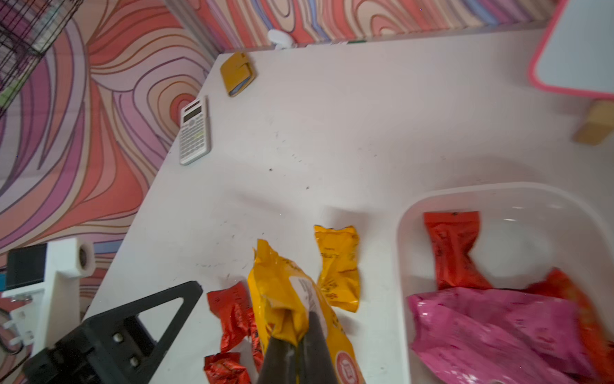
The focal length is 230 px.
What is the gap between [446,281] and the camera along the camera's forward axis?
25.5 cm

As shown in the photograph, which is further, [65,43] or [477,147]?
[65,43]

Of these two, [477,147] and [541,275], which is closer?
[541,275]

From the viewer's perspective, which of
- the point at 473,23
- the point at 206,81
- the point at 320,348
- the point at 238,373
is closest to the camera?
the point at 320,348

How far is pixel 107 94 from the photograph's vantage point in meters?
0.507

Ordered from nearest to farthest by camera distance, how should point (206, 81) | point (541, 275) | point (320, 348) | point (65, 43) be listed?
1. point (320, 348)
2. point (541, 275)
3. point (65, 43)
4. point (206, 81)

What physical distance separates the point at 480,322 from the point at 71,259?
36.9 centimetres

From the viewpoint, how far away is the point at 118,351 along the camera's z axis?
0.173m

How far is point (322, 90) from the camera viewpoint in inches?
17.88

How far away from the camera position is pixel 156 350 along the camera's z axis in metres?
0.187

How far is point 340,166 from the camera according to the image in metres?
0.381

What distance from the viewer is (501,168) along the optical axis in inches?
11.61

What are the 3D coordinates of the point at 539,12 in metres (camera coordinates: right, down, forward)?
(0.341, -0.245, 0.349)

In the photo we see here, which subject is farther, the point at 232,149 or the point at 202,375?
the point at 232,149

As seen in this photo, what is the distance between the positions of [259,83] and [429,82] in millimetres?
351

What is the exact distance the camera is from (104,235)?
0.539 m

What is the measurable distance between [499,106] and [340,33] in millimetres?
330

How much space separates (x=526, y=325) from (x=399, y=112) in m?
0.289

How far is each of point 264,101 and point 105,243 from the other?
487 millimetres

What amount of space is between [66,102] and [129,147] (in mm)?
130

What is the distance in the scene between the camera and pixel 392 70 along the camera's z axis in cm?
40.9

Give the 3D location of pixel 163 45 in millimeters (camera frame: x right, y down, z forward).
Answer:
(-365, -347, 586)

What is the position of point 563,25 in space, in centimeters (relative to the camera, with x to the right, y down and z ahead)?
(24.6, -14.9, 22.8)
